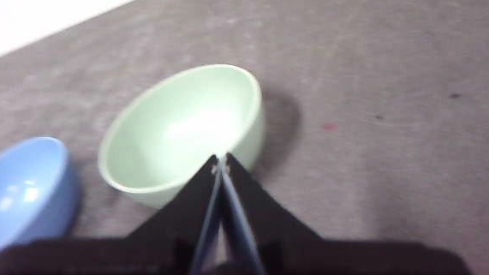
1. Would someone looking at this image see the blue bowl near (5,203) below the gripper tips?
yes
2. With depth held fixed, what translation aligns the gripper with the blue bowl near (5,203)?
left by 21.3 centimetres, down by 17.1 centimetres
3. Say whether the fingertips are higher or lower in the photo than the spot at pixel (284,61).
lower
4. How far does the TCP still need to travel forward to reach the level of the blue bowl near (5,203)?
20.2 centimetres
